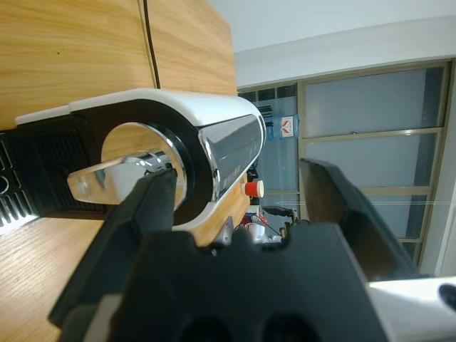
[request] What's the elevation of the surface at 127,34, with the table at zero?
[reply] ~0.0 inches.
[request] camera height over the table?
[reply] ~10.6 inches.
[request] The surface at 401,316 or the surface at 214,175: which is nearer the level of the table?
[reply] The surface at 214,175.
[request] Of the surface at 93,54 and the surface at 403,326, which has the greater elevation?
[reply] The surface at 403,326.
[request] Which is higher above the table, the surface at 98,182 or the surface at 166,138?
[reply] The surface at 166,138.
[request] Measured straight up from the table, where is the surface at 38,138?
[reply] ~2.6 inches.
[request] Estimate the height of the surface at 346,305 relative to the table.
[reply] ~10.9 inches.
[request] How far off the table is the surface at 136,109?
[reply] ~6.6 inches.
